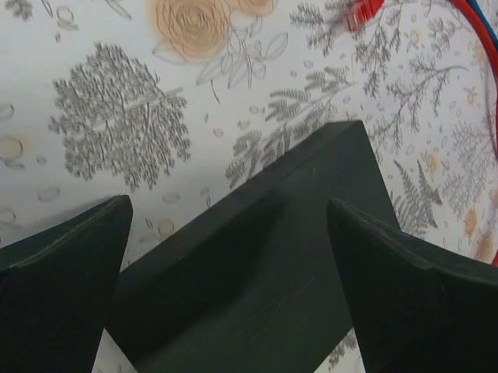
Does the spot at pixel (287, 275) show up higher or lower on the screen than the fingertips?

In the image, the spot at pixel (287, 275) appears lower than the fingertips.

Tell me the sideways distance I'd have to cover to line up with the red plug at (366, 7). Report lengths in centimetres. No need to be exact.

8 centimetres to the right to line up with the red plug at (366, 7).

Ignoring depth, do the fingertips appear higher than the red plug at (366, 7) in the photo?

No.

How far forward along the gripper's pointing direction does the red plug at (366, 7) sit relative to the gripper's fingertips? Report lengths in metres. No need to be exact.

The red plug at (366, 7) is 0.12 metres ahead.

